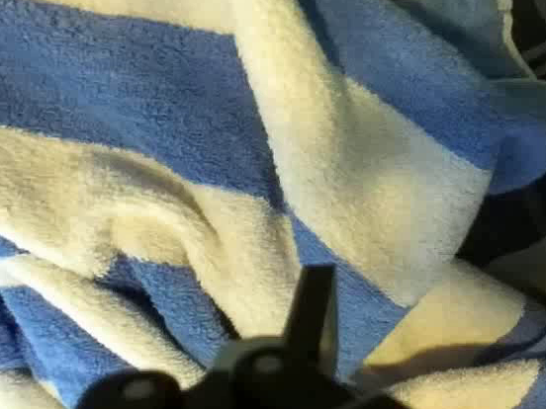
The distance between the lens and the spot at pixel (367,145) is 29.4 cm.
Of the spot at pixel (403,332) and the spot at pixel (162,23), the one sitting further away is the spot at pixel (403,332).
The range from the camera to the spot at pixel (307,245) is 29.3 cm.
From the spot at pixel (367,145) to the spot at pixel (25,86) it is 14.0 cm.
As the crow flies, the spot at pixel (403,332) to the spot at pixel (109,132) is 16.7 cm.
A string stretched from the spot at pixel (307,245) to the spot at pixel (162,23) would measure 10.8 cm.
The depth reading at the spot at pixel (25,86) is 31.3 cm.
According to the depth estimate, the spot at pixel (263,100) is 29.1 cm from the camera.
